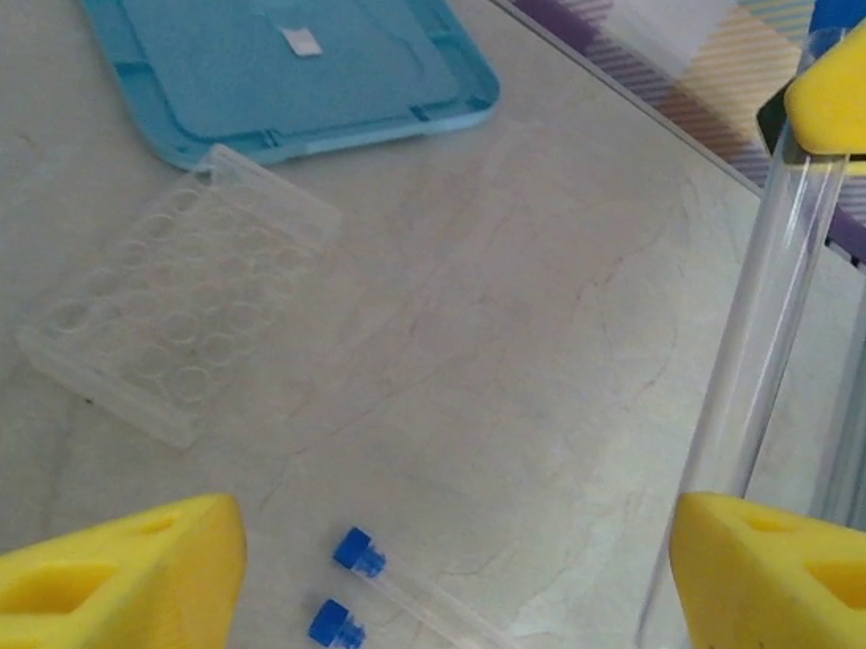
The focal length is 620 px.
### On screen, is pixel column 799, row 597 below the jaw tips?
Yes.

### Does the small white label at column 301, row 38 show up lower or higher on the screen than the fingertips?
Higher.

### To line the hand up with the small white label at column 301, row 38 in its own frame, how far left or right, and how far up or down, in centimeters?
Left: 10.3 centimeters; up: 4.3 centimeters.

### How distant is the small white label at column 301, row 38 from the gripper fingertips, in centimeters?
40.2 centimeters.

